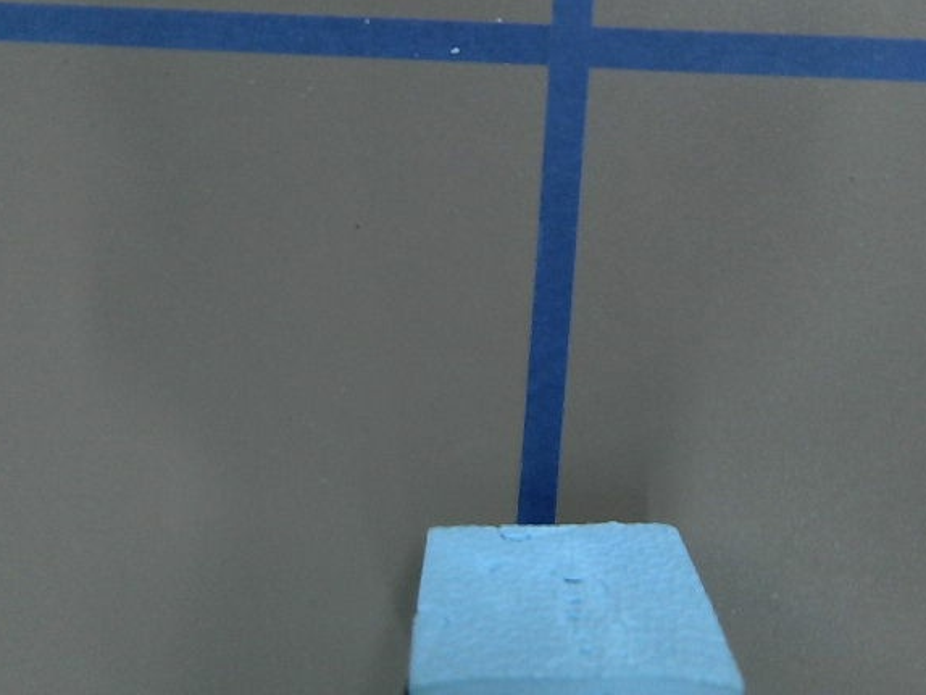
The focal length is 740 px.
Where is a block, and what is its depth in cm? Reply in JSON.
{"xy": [528, 610], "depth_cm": 13.3}
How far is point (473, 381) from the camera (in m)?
0.194
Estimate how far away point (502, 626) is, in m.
0.129
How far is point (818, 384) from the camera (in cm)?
18.8
